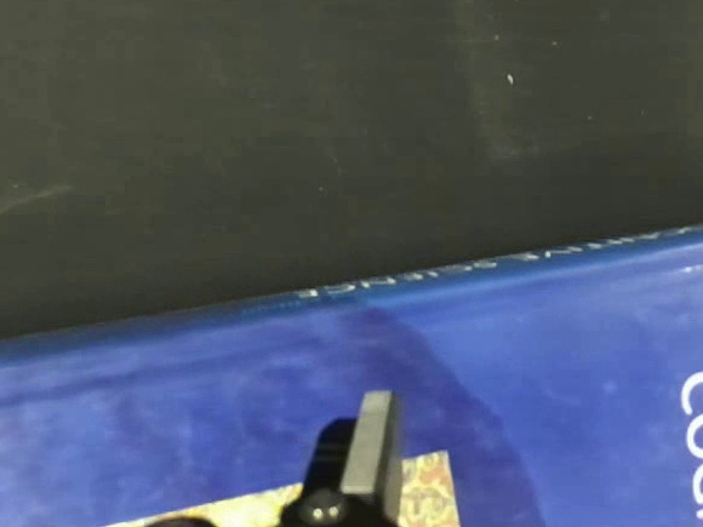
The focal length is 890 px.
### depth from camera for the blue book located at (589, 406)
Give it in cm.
17.9

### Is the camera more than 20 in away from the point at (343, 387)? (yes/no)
No

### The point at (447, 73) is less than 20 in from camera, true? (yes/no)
Yes

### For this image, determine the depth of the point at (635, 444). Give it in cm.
18.0

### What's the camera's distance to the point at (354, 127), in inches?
8.6

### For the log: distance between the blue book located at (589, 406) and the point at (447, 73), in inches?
3.6

